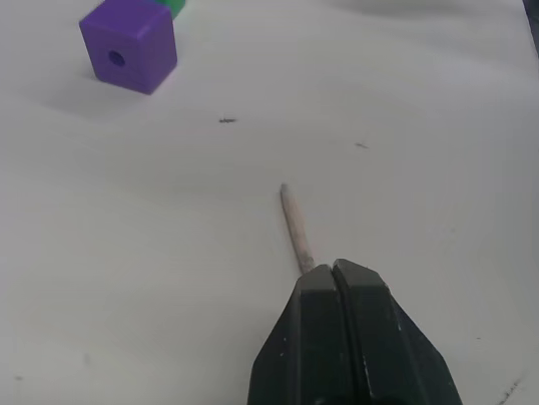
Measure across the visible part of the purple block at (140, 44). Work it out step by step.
Actual size ≈ 3.6 cm
Opposite edges: (89, 51), (173, 41)
Apparent size = √((173 − 89)² + (51 − 41)²) = 85 px
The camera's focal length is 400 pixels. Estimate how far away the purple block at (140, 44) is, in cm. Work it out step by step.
Distance = focal length × actual size / apparent size = 400 × 3.6 / 85 = 16.9 cm
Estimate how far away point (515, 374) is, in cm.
12.5
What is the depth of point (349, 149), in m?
0.18
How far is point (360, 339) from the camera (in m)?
0.07
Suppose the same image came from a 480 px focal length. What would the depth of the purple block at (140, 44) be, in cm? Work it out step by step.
Distance = focal length × actual size / apparent size = 480 × 3.6 / 85 = 20.3 cm
